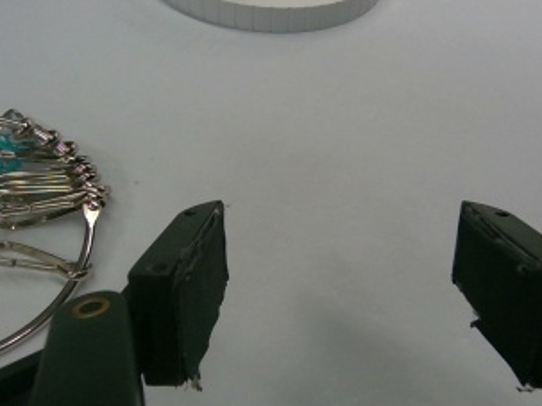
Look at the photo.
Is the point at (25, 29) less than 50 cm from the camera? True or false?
True

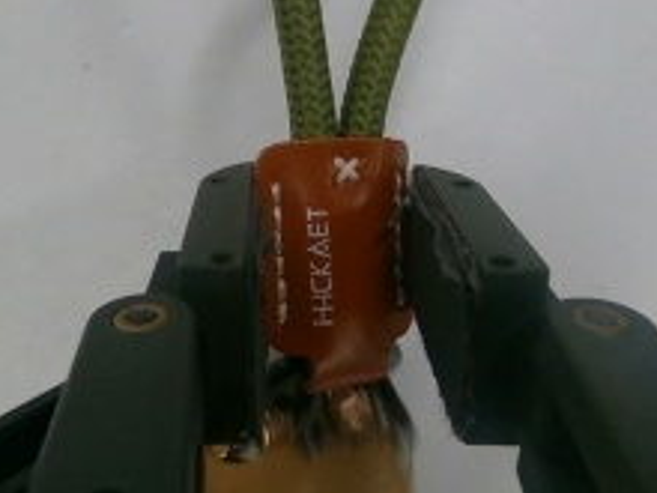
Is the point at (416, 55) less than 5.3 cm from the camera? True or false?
False

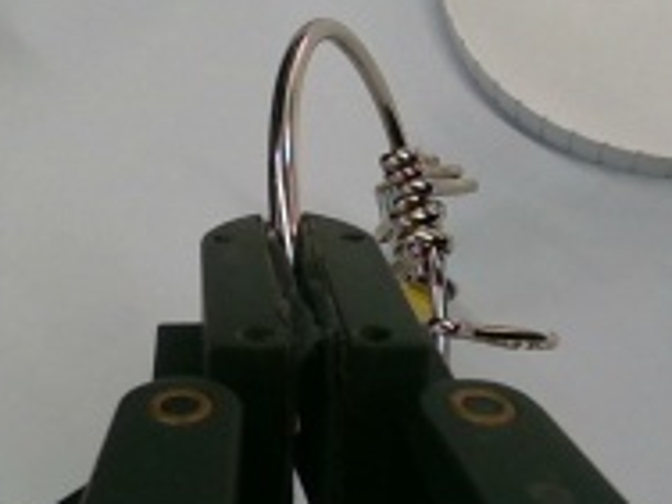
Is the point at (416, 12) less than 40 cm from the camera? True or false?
True

